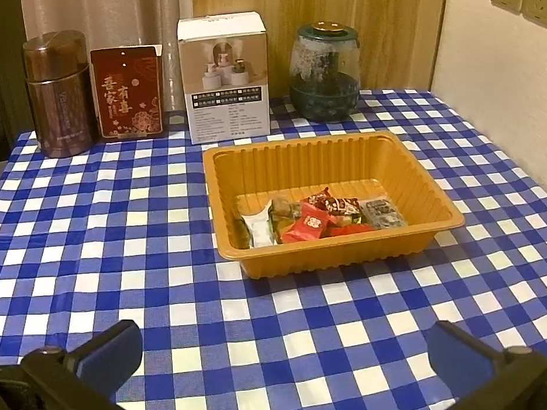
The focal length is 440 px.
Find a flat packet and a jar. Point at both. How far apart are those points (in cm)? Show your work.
Flat packet: at (128, 94), depth ≈ 64.9 cm
Jar: at (325, 73), depth ≈ 69.8 cm
Offset across the image ≈ 32.1 cm
Depth offset = 69.8 - 64.9 = 4.9 cm
Total distance = sqrt(offset across the image^2 + depth offset^2) = sqrt(32.1^2 + 4.9^2) = 32.5 cm
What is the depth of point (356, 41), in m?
0.687
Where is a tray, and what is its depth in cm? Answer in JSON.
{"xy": [333, 258], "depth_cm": 47.3}
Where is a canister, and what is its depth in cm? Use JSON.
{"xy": [58, 94], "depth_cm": 59.6}
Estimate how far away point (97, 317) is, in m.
0.419
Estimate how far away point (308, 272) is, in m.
0.486
